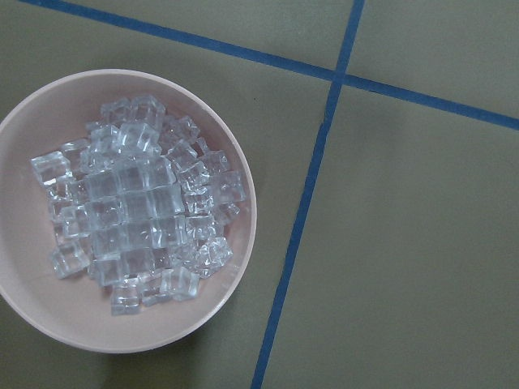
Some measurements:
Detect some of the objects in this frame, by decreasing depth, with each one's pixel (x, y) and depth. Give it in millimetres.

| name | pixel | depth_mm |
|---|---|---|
| clear plastic cube | [67, 258] | 316 |
| clear plastic cube | [125, 298] | 313 |
| clear plastic cube | [76, 224] | 313 |
| clear plastic cube | [181, 284] | 311 |
| clear plastic cube | [202, 228] | 307 |
| clear plastic cube | [49, 168] | 306 |
| clear plastic cube | [138, 261] | 305 |
| clear plastic cube | [200, 200] | 305 |
| clear plastic cube | [196, 175] | 303 |
| clear plastic cube | [113, 239] | 303 |
| clear plastic cube | [103, 213] | 301 |
| clear plastic cube | [166, 232] | 301 |
| clear plastic cube | [227, 187] | 300 |
| clear plastic cube | [116, 113] | 299 |
| pink bowl | [75, 312] | 299 |
| clear plastic cube | [165, 202] | 298 |
| clear plastic cube | [136, 206] | 298 |
| clear plastic cube | [103, 184] | 298 |
| clear plastic cube | [156, 172] | 296 |
| clear plastic cube | [147, 109] | 294 |

